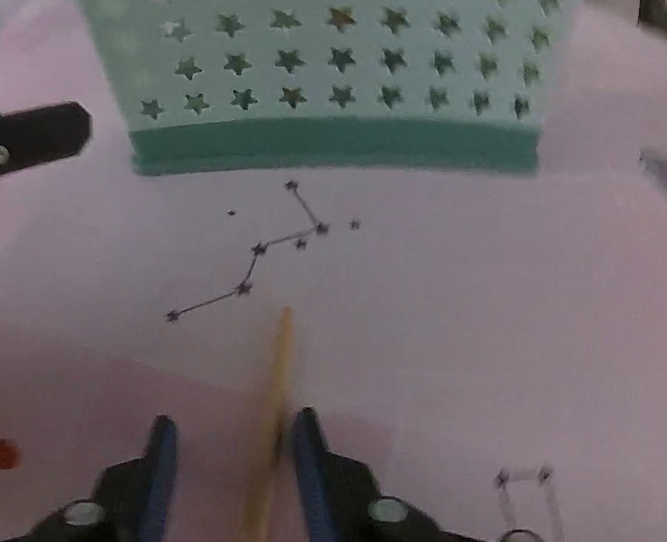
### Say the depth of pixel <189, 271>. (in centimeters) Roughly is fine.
16 cm

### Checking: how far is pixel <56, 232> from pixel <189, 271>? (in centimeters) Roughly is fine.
7 cm

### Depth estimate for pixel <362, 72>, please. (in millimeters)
156 mm

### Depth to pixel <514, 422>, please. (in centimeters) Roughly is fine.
13 cm

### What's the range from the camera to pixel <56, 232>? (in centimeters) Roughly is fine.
17 cm

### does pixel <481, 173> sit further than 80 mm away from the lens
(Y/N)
Y

